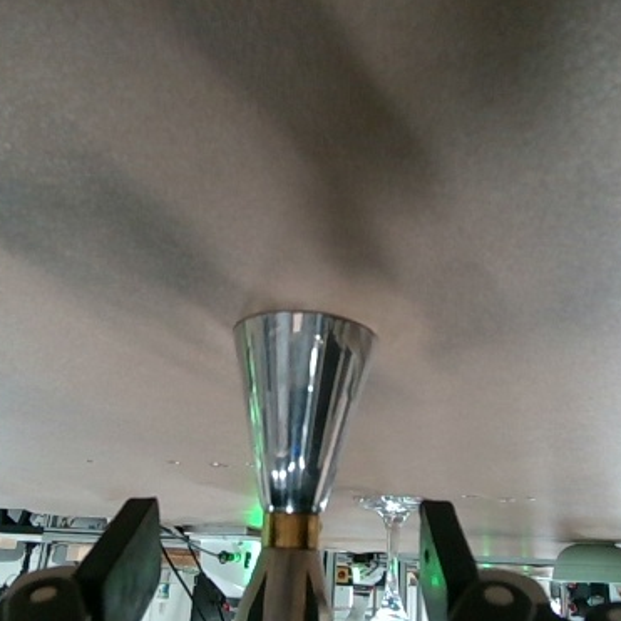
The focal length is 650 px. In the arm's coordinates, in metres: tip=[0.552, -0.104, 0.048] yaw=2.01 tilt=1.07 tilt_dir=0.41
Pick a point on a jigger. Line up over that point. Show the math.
Jigger: pixel (300, 400)
Going straight down, the gripper lands at: (299, 344)
Error right in the picture ≈ 0.002 m
Error up in the picture ≈ 0.013 m (measured parallel to the ground, though from here the point appears below the landing spot)
Picture right, in the arm's axes = (cos(yaw), sin(yaw)) = (cos(2.01), sin(2.01)) = (-0.425, 0.905)
Picture up, in the arm's axes = (-sin(yaw), cos(yaw)) = (-0.905, -0.425)
Move = error right × picture right + error up × picture up = 0.002 × (-0.425, 0.905) + 0.013 × (-0.905, -0.425) = (-0.013, -0.004) m
Target = tip + move = (0.552, -0.104) + (-0.013, -0.004) = (0.539, -0.108) m
Length of the move = √((-0.013)² + (-0.004)²) = 0.014 m
Lined up before the move (within 0.02 m)? 0.014 < 0.02, so yes
